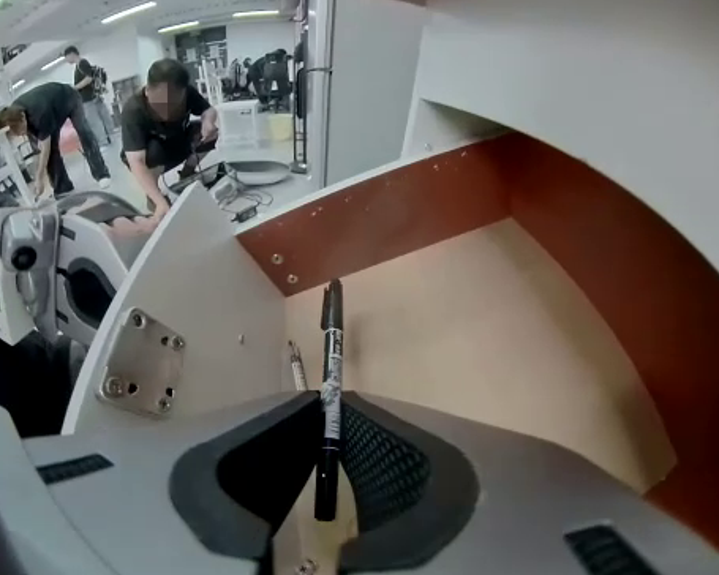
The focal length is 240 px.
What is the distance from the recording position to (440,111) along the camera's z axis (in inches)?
6.27

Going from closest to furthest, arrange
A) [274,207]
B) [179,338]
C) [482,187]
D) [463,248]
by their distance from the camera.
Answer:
[179,338] < [482,187] < [463,248] < [274,207]

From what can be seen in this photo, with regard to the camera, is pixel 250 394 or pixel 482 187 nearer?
pixel 250 394

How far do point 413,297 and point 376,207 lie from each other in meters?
0.09

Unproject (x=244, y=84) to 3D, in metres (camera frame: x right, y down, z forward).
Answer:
(-1.991, -3.666, 3.167)

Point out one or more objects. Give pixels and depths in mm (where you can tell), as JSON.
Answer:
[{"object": "drawer", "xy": [527, 334]}, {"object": "white desk", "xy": [588, 48]}, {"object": "black pen", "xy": [329, 348], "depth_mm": 121}]

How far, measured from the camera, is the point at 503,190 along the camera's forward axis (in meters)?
0.21

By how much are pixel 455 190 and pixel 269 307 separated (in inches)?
7.81

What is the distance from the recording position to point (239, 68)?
3.03 meters

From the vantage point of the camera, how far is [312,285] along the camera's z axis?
9.73 inches

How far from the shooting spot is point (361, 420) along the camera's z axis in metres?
0.09

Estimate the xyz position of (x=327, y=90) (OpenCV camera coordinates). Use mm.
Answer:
(-97, -700, 696)

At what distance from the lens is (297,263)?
223mm

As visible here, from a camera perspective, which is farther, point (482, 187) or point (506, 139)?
point (482, 187)

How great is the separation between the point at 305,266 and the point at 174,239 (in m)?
0.13

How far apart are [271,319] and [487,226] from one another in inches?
9.20

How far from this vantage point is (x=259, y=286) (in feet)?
0.67

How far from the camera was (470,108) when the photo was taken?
0.12 m
